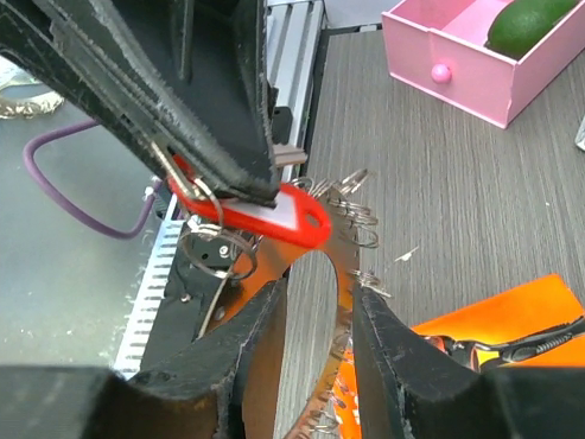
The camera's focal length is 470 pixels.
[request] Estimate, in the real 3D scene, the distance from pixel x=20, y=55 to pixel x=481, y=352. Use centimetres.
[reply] Somewhere around 29.6 centimetres.
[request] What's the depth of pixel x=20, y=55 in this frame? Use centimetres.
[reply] The camera is 12.8 centimetres from pixel x=20, y=55.
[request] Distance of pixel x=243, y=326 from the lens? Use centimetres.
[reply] Pixel x=243, y=326 sits about 10.3 centimetres away.
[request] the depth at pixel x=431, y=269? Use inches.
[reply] The camera is 14.5 inches from pixel x=431, y=269.
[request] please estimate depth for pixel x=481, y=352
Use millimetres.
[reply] Looks like 302 millimetres.
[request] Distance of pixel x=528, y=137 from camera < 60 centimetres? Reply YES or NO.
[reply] YES
